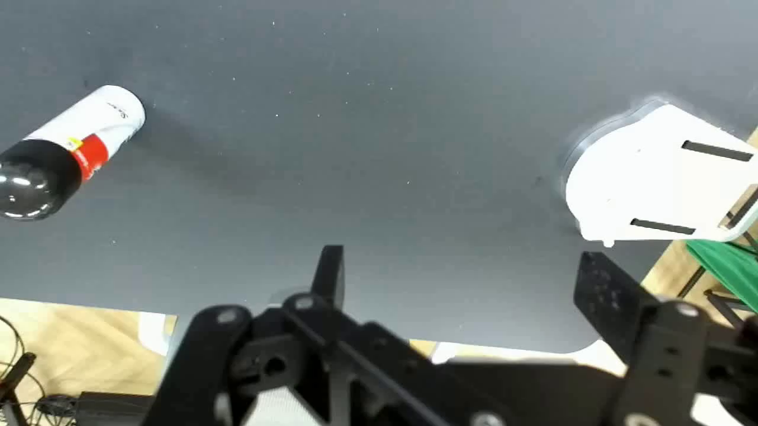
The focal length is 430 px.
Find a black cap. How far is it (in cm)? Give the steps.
Position in the image: (40, 173)
Endpoints: (40, 140), (40, 218)
Apparent span = 218 - 140 = 78 px
True span: about 6.2 cm
Distance from the camera = focal length * true span / apparent span = 430 * 6.2 / 78 = 34.2 cm
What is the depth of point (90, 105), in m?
0.41
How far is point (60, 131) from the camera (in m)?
0.36
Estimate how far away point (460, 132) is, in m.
0.51
